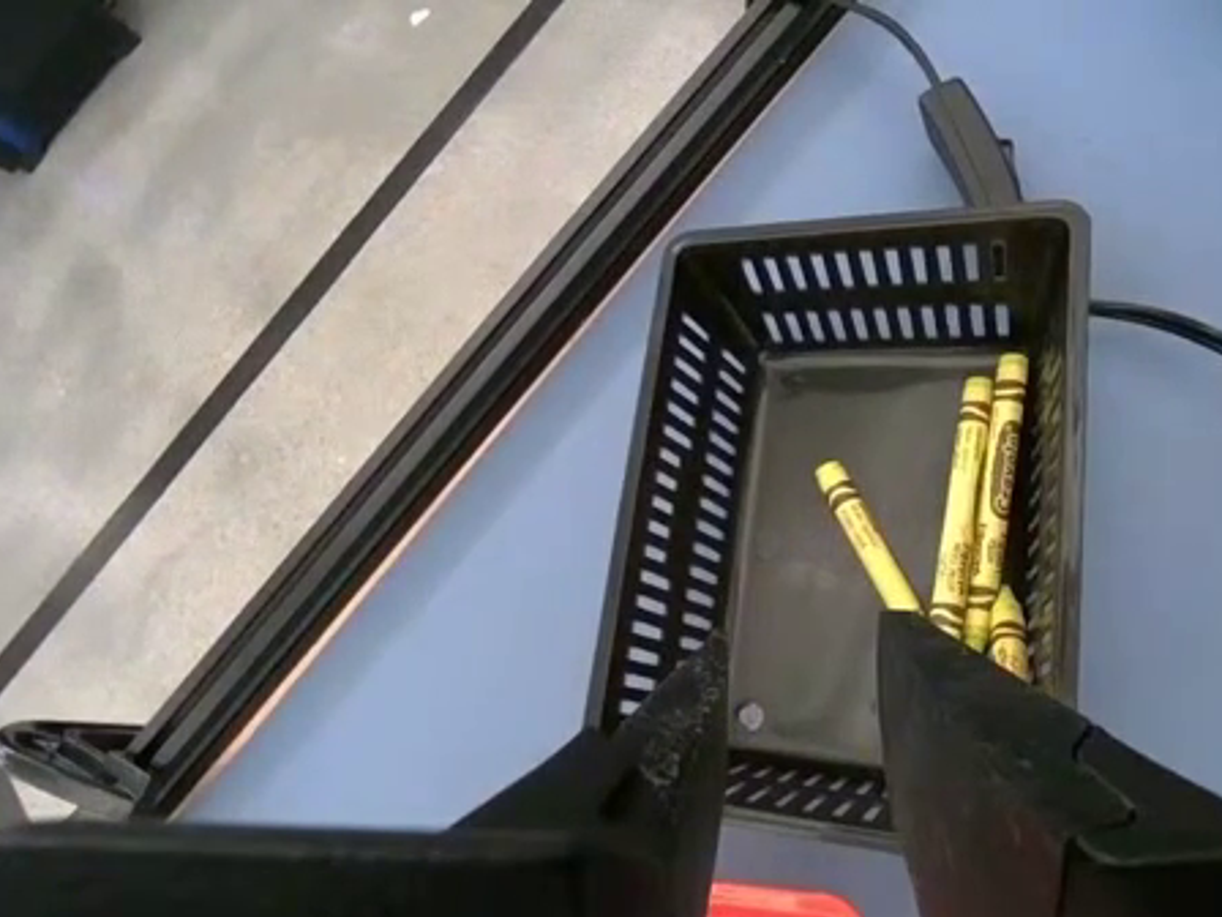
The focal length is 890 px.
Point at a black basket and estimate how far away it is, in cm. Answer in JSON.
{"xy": [827, 317], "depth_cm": 26.4}
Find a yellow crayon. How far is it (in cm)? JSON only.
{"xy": [868, 544], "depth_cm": 25.2}
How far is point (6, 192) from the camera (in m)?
2.119
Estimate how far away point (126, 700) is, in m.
1.471
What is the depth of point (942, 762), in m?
0.081
